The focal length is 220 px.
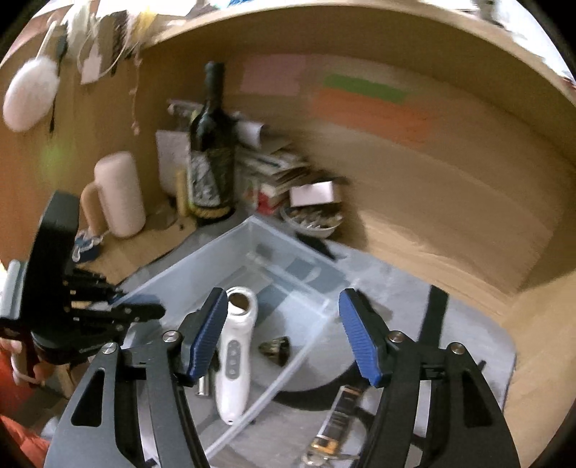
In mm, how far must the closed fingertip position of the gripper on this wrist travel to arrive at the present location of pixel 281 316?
149

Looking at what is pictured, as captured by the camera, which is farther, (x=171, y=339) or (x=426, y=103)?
(x=426, y=103)

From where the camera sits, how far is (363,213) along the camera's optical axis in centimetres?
39.6

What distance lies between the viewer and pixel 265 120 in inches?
16.30

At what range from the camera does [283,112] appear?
385 mm

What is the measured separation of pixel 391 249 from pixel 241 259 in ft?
0.918

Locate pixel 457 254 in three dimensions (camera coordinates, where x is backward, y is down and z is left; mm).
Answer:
(-314, 27, -321)

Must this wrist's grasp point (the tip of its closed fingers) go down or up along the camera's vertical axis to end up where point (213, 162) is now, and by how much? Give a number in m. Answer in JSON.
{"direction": "up", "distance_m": 0.145}

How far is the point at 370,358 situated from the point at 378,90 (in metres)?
0.368

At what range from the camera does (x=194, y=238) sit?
34.4 cm

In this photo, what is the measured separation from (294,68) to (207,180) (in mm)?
267

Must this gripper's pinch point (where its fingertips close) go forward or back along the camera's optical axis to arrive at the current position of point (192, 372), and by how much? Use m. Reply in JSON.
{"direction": "back", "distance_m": 0.068}

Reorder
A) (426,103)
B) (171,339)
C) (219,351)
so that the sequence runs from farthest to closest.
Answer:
(426,103)
(219,351)
(171,339)

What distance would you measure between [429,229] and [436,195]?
63 millimetres

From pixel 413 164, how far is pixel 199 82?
0.462 m

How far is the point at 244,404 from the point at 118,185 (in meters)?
0.362

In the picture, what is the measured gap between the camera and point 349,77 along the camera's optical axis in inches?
11.22

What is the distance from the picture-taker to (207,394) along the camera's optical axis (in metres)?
0.167

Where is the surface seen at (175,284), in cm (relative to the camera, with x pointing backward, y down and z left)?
(-22.1, 4.9, 11.7)

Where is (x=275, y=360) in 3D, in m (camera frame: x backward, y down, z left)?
(-0.206, 0.125, 0.007)

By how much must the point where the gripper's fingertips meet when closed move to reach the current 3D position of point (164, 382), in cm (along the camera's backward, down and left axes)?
(7.8, 0.7, 3.7)

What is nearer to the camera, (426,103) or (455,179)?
(426,103)

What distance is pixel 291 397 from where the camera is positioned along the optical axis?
187mm

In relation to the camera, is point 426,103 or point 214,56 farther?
point 214,56

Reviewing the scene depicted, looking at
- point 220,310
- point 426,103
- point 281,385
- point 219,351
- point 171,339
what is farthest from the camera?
point 426,103

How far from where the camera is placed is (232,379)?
7.04 inches

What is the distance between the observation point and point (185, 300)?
9.66 inches
